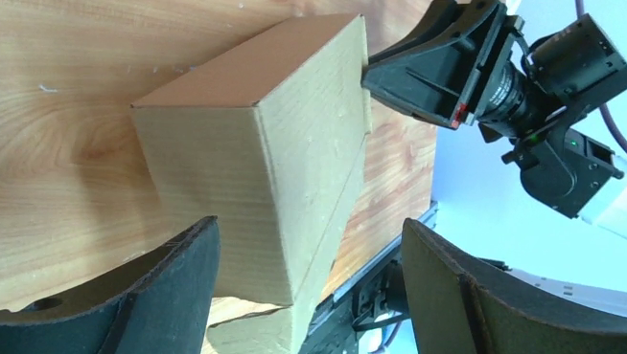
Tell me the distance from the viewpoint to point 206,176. 16.3 centimetres
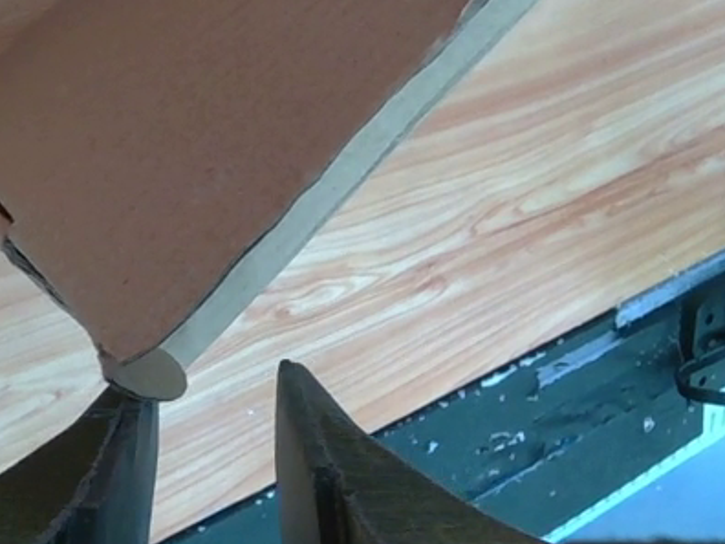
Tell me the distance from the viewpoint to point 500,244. 35.3 centimetres
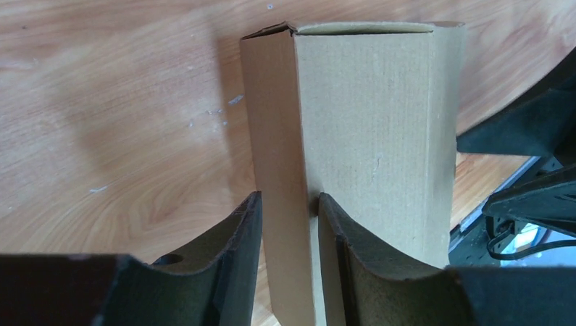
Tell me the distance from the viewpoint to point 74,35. 12.7 centimetres
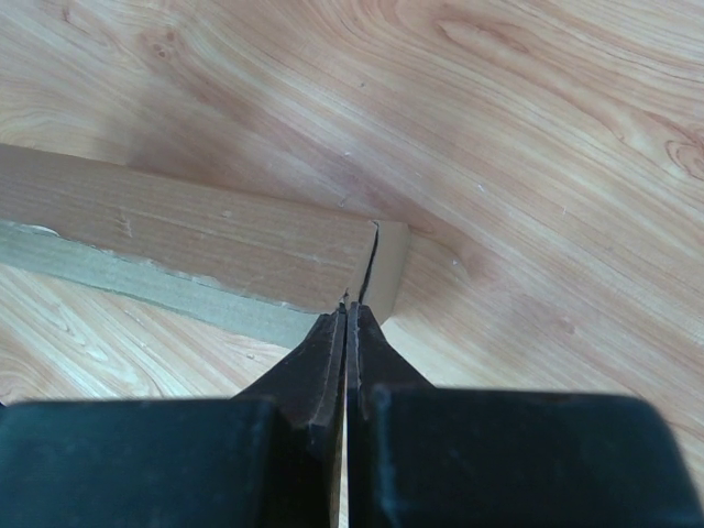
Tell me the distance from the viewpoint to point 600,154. 22.8 centimetres
